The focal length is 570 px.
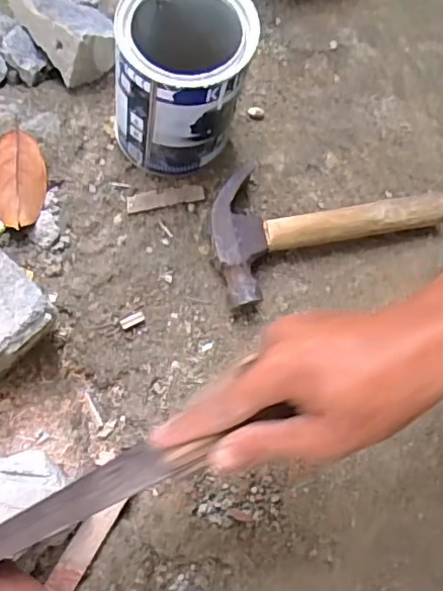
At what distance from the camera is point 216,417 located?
1.007 ft

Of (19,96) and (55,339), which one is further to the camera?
(19,96)

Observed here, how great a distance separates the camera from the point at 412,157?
0.618 m

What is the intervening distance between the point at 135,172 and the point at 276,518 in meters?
0.344

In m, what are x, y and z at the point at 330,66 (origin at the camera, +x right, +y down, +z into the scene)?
(0.103, -0.229, 0.636)

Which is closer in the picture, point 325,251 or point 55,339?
point 55,339

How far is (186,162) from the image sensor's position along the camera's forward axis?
21.51 inches

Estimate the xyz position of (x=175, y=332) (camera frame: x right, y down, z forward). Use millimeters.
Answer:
(-45, 37, 522)

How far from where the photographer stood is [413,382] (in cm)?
29.4

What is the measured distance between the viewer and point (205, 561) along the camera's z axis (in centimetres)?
46.9

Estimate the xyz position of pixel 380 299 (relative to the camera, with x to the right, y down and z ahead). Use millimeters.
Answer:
(141, 8, 564)

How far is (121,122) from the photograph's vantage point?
1.721ft

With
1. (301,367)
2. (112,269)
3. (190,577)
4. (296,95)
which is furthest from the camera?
(296,95)

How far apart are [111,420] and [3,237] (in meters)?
0.199

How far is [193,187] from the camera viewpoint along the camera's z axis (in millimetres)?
561

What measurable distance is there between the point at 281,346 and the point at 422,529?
30.2cm

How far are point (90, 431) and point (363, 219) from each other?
1.014 feet

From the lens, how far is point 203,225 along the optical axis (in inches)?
21.81

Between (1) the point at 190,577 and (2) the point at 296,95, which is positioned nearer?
(1) the point at 190,577

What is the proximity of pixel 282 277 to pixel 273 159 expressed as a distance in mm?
119

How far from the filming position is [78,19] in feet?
1.843

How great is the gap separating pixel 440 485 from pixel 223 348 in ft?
0.720

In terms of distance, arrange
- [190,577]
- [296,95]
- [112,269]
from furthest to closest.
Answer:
1. [296,95]
2. [112,269]
3. [190,577]
